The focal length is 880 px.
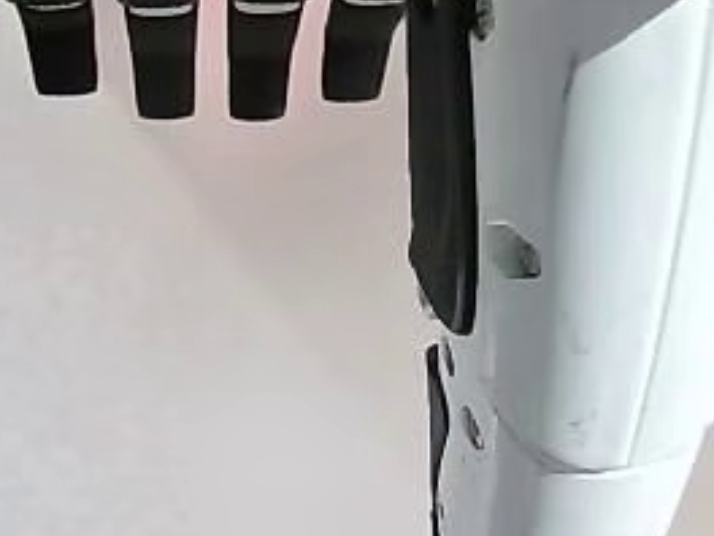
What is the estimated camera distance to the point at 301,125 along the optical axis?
3.384 ft

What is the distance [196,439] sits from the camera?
73.7 cm

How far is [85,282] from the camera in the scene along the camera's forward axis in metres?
0.72

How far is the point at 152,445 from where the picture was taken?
2.317ft

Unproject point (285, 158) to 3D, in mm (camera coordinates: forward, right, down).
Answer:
(987, -83, -124)

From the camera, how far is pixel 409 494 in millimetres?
884

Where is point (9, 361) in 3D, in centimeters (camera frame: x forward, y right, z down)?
(64.7, -26.4, 7.2)

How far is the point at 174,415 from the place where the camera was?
73.3 centimetres

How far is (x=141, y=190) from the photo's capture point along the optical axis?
816mm

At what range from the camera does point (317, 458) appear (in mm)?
822

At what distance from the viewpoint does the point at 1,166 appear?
71.1cm

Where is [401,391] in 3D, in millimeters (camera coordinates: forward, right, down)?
(942, 41, 125)
